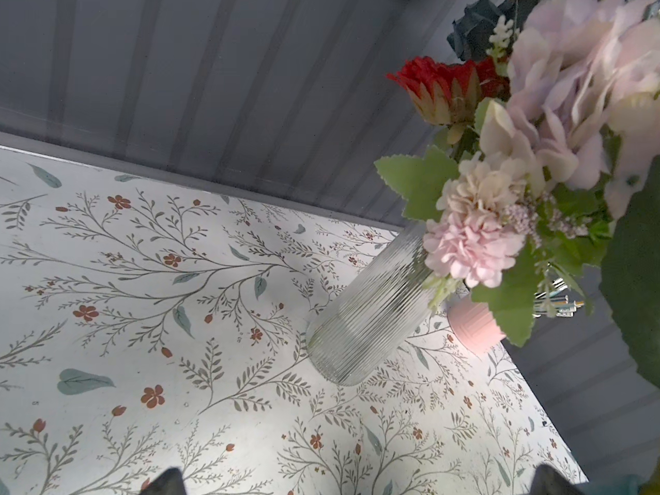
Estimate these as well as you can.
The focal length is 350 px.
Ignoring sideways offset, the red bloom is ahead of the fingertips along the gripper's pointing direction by 0.18 m.
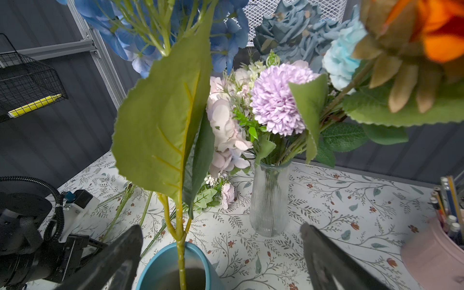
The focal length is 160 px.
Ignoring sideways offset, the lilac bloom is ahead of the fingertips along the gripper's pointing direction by 0.07 m.
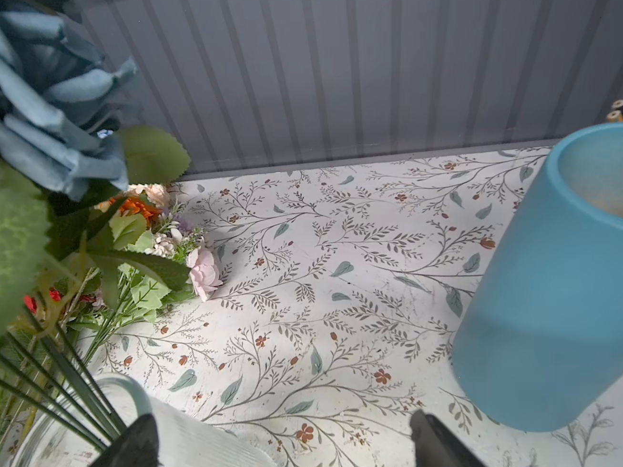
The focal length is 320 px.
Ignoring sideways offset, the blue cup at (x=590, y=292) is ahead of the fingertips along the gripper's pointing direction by 0.06 m.
